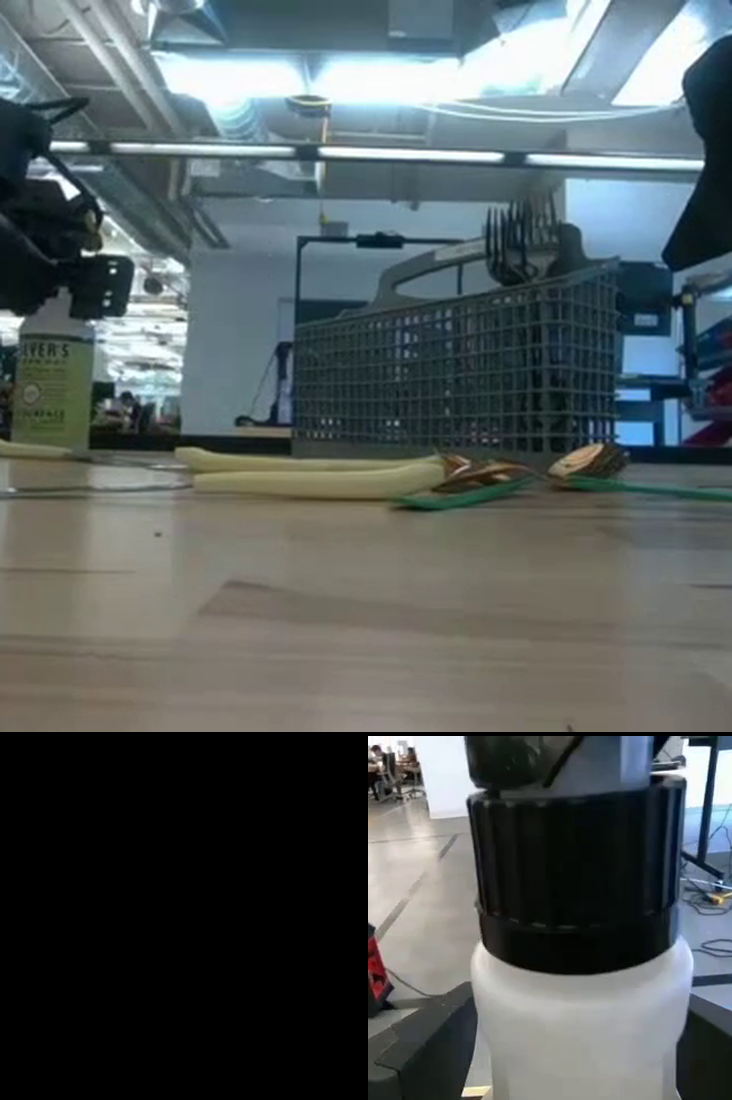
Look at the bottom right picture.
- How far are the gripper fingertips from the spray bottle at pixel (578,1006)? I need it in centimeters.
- 5 centimetres
